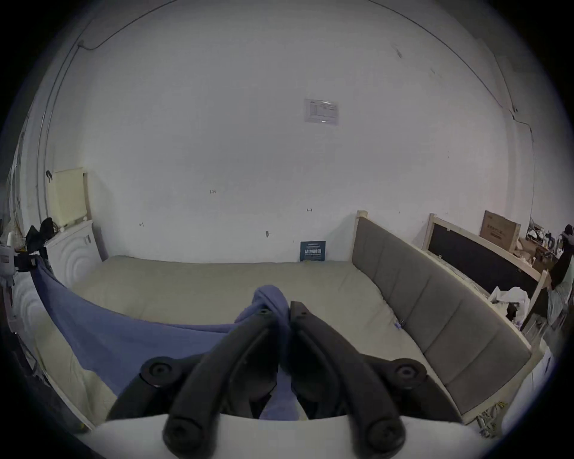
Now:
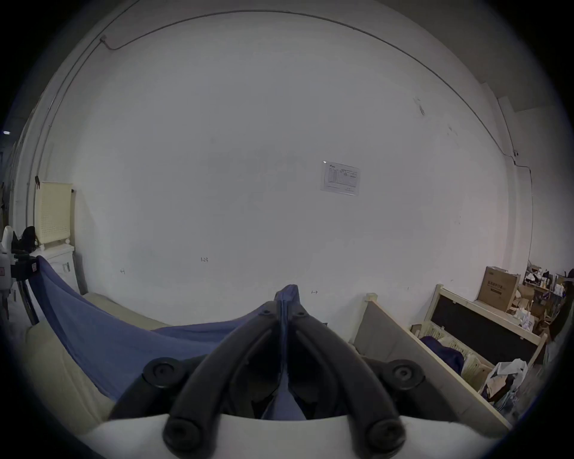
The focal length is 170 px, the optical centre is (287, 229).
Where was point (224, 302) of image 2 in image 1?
[232, 228]
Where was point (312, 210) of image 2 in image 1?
[298, 139]
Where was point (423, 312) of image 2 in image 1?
[419, 241]
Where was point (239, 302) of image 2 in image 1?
[245, 226]
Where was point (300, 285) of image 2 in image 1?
[295, 204]
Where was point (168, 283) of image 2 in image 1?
[183, 221]
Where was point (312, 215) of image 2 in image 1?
[299, 143]
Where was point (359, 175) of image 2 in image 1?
[337, 108]
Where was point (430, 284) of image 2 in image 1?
[424, 213]
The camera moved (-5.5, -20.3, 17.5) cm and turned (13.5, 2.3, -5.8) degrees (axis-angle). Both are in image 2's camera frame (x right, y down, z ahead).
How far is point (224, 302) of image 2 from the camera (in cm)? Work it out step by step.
Match in image 1: (232, 228)
Lens distortion: too large to triangulate
Estimated depth: about 84.1 cm
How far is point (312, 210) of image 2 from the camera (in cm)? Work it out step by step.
Match in image 1: (298, 139)
Lens distortion: too large to triangulate
Estimated depth: about 84.8 cm
